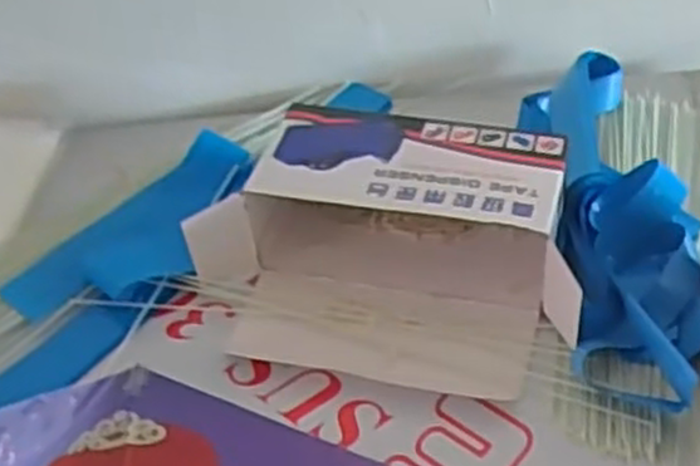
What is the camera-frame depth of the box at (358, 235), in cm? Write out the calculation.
Opposite edges: (193, 262), (564, 262)
True span across the view ≈ 26.0 cm
Apparent span = 564 - 193 = 371 px
Focal length ≈ 930 px
Depth = focal length × true span / apparent span = 930 × 26.0 / 371 = 65.2 cm
